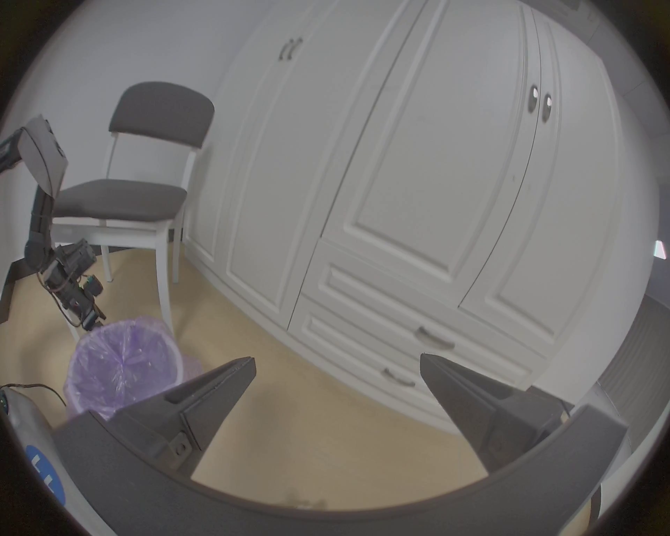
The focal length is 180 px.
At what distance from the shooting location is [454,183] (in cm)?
33.5

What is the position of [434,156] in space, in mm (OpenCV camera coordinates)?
(228, -253, 337)

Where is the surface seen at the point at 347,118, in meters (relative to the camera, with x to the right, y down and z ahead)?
(0.033, -0.390, 0.387)

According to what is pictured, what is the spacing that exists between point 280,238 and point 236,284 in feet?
1.02

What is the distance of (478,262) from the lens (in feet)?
1.15

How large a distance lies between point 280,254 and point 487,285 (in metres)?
0.58

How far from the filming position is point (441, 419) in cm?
46.3

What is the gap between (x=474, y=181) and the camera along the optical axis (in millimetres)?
315

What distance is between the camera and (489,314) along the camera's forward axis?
357 millimetres

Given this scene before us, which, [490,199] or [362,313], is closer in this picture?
[490,199]

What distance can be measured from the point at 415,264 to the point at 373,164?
0.848ft

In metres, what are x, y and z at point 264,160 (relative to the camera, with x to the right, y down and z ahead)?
(-0.225, -0.347, 0.507)

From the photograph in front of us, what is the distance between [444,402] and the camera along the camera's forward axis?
0.214ft

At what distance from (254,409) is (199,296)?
54.0 centimetres

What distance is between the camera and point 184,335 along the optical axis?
0.49m

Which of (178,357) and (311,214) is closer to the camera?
(178,357)

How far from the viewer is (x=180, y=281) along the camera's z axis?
0.69 metres

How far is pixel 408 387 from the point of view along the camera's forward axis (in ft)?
1.59

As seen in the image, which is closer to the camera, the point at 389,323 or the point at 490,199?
the point at 490,199

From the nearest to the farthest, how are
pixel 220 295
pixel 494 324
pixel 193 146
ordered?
pixel 494 324 → pixel 193 146 → pixel 220 295

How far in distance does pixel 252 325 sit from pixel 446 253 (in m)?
0.71

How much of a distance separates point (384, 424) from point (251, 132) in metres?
1.10

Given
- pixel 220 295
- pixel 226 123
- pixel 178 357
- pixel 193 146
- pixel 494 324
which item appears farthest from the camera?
pixel 220 295
